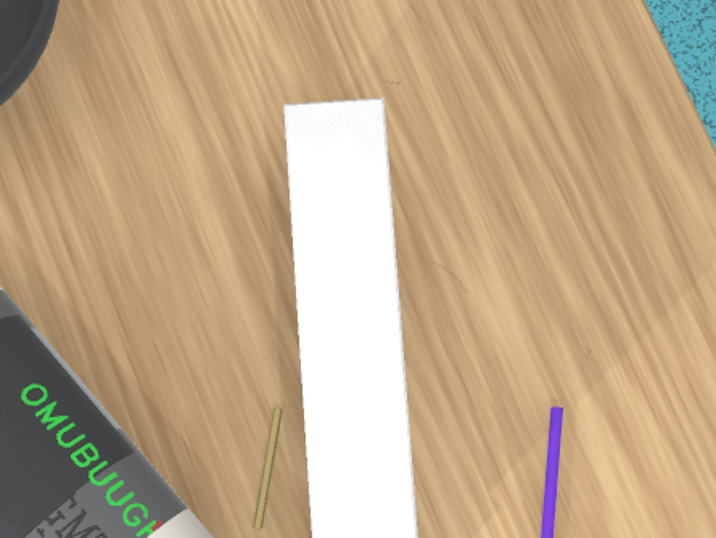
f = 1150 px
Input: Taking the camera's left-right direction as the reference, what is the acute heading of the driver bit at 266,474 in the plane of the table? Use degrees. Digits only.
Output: 81
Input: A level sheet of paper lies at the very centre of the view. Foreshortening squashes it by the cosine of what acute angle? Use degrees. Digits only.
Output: 11
